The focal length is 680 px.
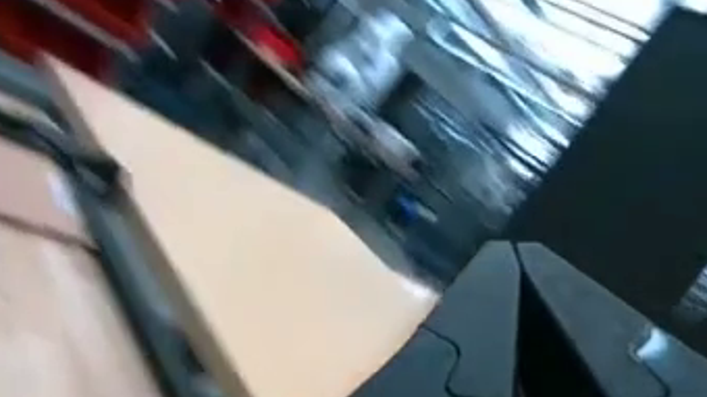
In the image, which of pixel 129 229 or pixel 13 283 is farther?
pixel 129 229

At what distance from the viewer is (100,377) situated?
514 mm

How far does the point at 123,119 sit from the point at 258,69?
309.3cm

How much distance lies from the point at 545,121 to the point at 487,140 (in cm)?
45.8

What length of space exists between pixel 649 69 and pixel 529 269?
1422mm

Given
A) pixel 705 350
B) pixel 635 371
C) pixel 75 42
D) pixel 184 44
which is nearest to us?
pixel 635 371

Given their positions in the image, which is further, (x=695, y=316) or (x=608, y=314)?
(x=695, y=316)

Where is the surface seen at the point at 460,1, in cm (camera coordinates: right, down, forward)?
(77.7, -142.7, 467.9)

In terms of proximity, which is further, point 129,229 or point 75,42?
point 75,42

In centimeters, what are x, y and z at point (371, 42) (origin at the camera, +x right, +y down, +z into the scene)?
(10.3, -83.9, 355.9)

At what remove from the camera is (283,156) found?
3.894 metres

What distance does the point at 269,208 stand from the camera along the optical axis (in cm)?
122.6

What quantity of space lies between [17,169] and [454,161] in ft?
14.267

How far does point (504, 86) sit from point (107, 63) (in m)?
2.711

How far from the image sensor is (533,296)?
0.084 metres

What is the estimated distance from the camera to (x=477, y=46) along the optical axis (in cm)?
475.6

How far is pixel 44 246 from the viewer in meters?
0.630

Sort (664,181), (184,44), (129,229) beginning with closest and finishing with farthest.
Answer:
(129,229), (664,181), (184,44)

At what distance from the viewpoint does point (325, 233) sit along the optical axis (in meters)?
1.376

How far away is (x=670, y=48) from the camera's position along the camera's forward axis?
4.344 ft

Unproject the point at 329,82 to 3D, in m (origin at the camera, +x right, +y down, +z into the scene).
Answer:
(-0.116, -0.628, 3.607)

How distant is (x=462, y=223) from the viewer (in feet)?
16.277

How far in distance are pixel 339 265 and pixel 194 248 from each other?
18.04 inches
